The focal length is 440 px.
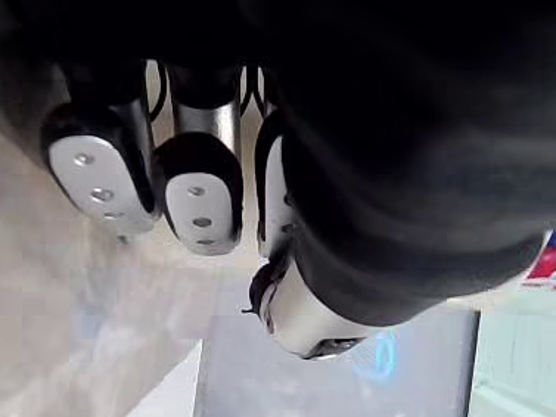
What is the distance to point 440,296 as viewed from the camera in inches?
3.47

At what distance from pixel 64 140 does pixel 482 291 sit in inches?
3.48

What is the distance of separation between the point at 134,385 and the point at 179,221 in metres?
0.104

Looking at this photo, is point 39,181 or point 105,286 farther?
point 105,286

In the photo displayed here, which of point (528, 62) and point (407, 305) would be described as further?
point (407, 305)

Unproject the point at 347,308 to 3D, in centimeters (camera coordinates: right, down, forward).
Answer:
(1.5, 2.2, 9.6)

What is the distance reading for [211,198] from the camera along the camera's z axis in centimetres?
10.0

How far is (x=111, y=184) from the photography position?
0.100 m

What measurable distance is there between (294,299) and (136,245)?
8.6 cm

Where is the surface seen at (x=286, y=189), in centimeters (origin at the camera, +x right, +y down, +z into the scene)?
(0.2, -0.4, 8.8)

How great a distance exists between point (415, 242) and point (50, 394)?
10.9 centimetres

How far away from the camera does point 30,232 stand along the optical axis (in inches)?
4.00

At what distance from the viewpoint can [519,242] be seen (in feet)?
0.256

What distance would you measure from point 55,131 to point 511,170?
0.081 m

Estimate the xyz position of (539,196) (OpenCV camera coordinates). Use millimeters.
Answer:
(40, -2, 69)

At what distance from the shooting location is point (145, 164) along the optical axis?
102mm

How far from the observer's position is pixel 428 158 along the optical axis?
66 mm

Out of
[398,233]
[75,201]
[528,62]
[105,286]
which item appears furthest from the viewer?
[105,286]

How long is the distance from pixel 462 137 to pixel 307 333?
66mm

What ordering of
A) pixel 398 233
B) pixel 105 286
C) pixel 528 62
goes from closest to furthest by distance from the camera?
pixel 528 62 → pixel 398 233 → pixel 105 286

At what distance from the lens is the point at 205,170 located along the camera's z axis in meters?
0.094

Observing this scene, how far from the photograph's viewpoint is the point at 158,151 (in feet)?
0.310
